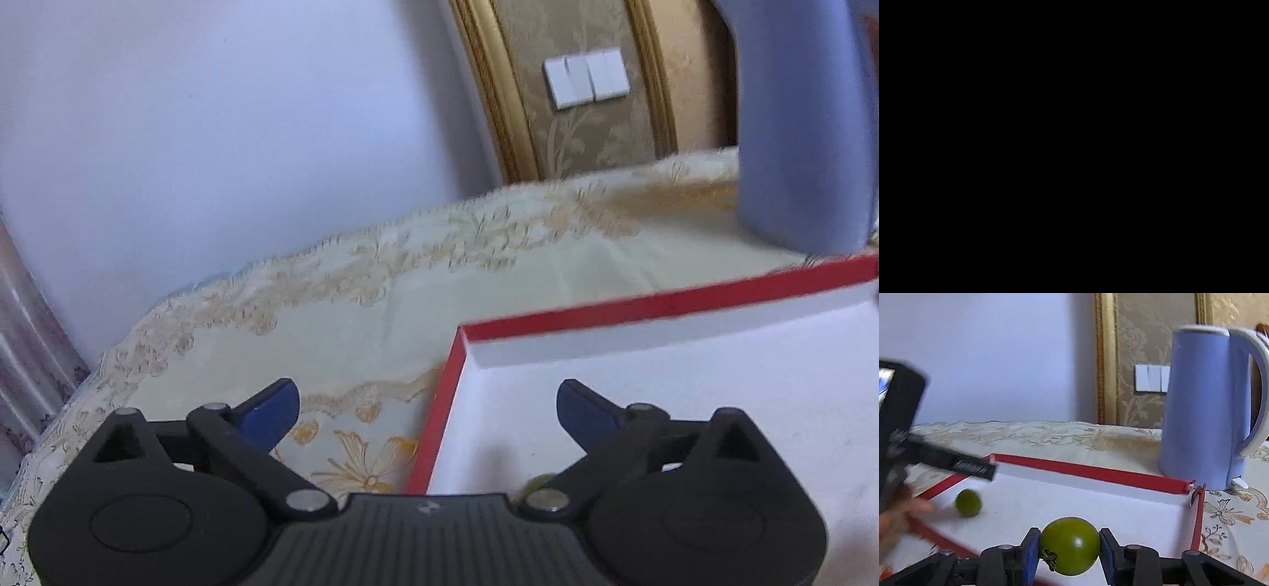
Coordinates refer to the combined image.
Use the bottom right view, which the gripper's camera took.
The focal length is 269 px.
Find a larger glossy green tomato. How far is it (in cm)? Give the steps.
Position in the image: (1070, 545)
Edges: (1069, 517), (1069, 576)
Apparent span = 576 − 517 = 59 px
Real span ≈ 2.9 cm
Depth = focal length × real span ÷ apparent span = 269 × 2.9 ÷ 59 = 13.2 cm
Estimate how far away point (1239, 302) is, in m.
0.715
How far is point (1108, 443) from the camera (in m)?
0.547
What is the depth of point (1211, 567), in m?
0.077
